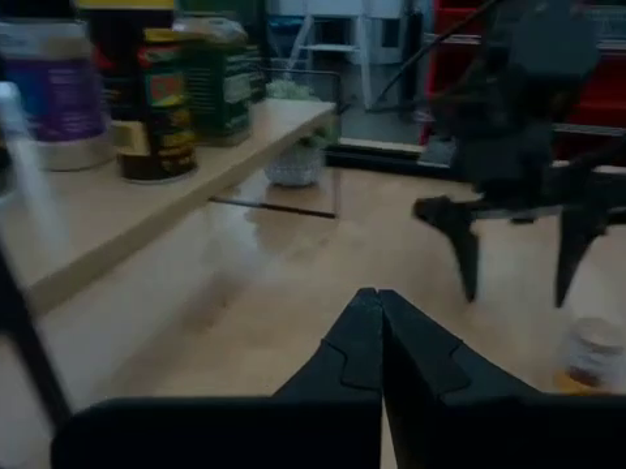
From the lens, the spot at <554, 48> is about 28.4 cm away.
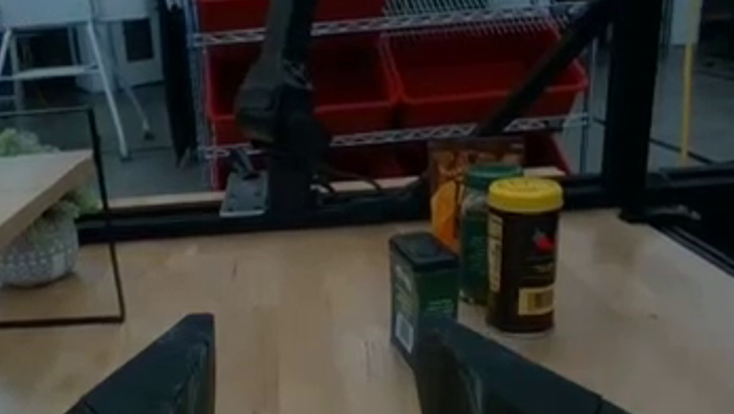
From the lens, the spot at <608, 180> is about 80.9 cm away.
